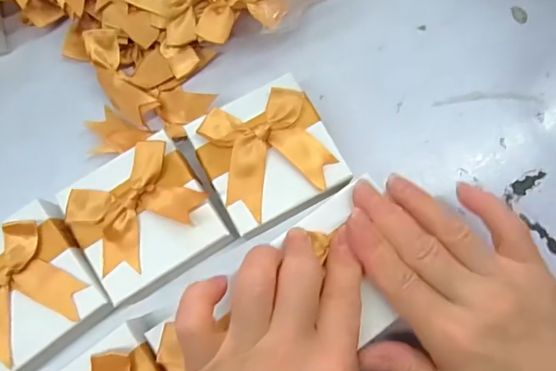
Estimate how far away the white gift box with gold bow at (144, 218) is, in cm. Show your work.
Endpoints: (83, 253), (198, 182)
Actual span ~ 7.4 cm
Apparent span = sqrt((198 - 83)**2 + (253 - 182)**2) = 135 px
Focal length ~ 470 px
Distance from the camera = focal length * actual span / apparent span = 470 * 7.4 / 135 = 25.8 cm
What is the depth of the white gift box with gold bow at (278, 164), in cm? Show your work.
Endpoints: (237, 98), (297, 208)
Actual span ~ 7.0 cm
Apparent span = sqrt((297 - 237)**2 + (208 - 98)**2) = 125 px
Distance from the camera = focal length * actual span / apparent span = 470 * 7.0 / 125 = 26.3 cm
